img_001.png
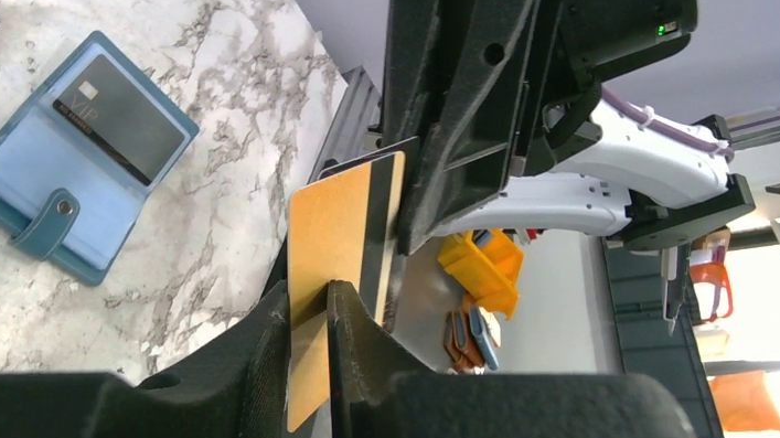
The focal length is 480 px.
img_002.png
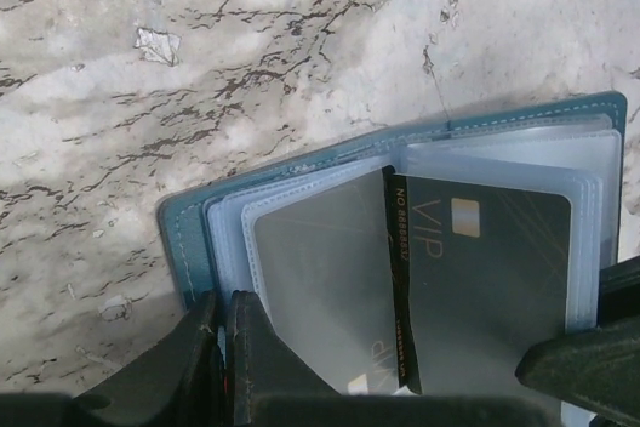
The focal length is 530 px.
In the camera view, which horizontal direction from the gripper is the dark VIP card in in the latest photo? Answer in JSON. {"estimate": "right"}
